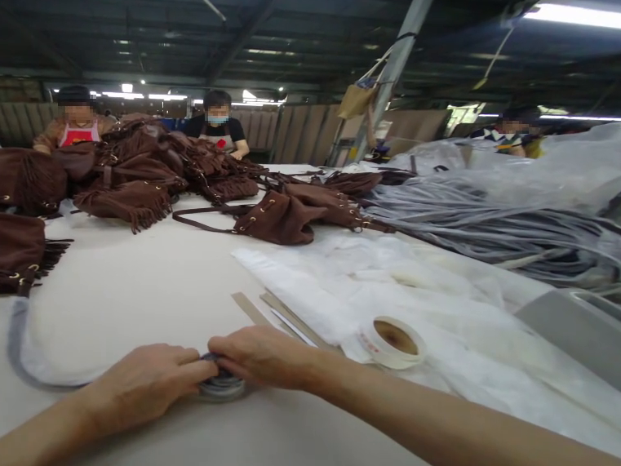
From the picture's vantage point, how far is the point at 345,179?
1.251 meters

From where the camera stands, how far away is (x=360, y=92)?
1.370 meters

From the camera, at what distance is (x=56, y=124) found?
1031 mm

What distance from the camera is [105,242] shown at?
505mm

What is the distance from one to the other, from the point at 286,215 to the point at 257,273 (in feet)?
0.824

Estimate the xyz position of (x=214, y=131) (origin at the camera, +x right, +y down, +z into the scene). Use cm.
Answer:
(-61.2, -94.1, 162.5)

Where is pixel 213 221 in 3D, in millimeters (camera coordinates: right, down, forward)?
(-264, -37, 713)

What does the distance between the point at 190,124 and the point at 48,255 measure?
1.559 metres

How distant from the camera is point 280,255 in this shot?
61.9 centimetres

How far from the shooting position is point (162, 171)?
2.283 ft

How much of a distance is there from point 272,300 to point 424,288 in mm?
267

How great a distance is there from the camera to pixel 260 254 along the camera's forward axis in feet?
1.975

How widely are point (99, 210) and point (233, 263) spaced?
0.379 m

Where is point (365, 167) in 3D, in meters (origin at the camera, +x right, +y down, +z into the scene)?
(0.264, -0.450, 1.514)

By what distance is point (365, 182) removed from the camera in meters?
1.179

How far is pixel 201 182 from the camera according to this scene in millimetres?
871

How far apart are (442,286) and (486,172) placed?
0.718 metres

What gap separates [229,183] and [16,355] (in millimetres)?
850
